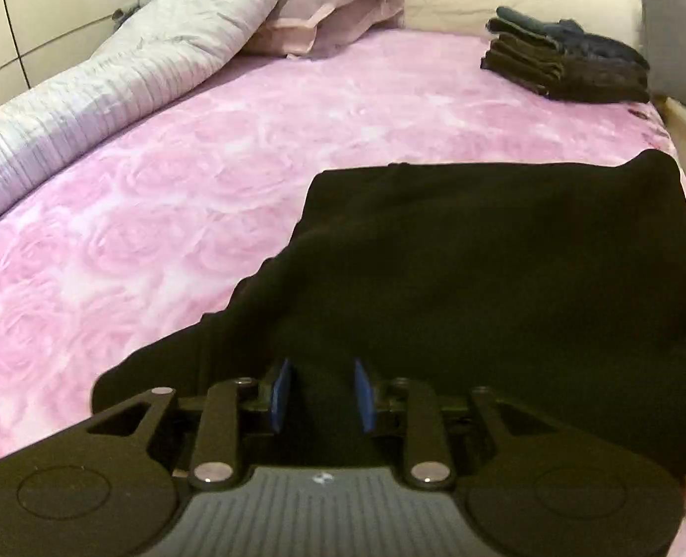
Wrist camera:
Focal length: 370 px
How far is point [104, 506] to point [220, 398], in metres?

0.047

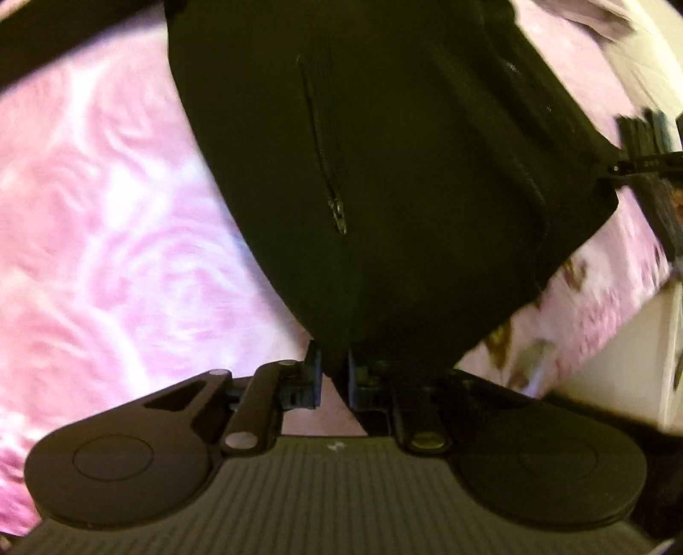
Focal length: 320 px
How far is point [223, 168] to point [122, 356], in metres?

0.127

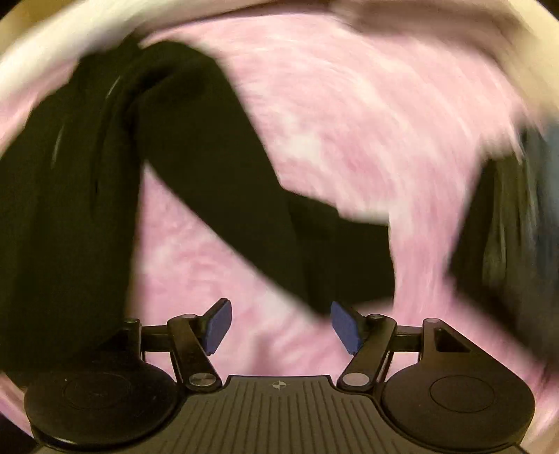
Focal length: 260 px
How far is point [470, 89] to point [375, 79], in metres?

0.187

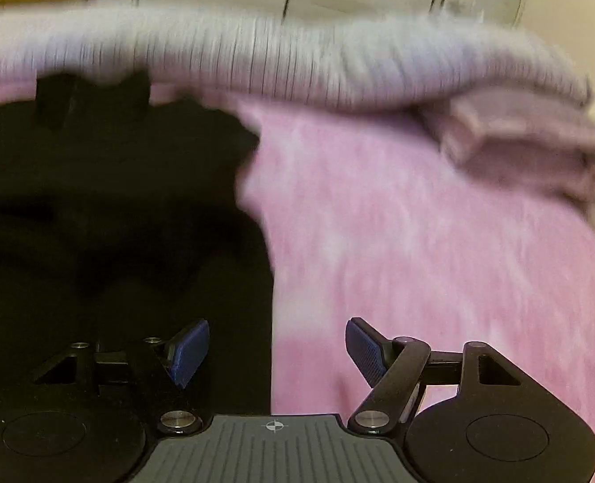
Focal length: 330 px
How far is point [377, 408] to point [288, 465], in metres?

0.025

